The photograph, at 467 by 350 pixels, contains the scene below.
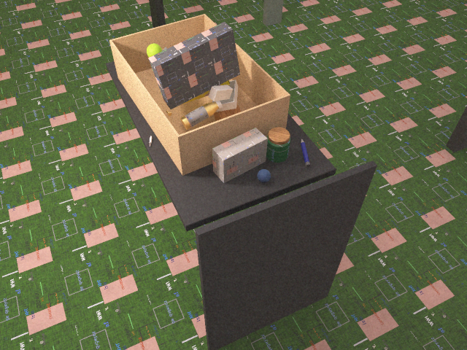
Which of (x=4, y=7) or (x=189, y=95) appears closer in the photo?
(x=189, y=95)

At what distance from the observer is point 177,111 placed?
1586 millimetres

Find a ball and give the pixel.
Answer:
[263,176]

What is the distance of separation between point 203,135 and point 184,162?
0.11 meters

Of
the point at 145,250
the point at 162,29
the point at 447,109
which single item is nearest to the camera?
the point at 162,29

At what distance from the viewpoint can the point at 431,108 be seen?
2.67 m

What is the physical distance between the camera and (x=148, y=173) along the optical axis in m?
2.30

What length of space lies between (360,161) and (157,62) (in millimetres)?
1446

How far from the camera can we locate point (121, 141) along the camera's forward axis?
8.056 feet

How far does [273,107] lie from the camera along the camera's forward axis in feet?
4.55

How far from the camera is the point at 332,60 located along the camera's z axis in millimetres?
3012

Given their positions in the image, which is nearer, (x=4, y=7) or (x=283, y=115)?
(x=283, y=115)

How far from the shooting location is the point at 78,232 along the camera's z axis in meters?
2.04

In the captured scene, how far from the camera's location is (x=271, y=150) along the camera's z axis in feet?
4.53

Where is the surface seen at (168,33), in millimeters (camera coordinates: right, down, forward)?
(-258, -558, 1696)

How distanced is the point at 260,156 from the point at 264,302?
21.97 inches

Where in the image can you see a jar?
[278, 144]

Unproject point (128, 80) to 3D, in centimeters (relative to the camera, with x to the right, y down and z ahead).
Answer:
(-38.1, -34.4, 156.0)

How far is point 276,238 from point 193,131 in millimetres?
396
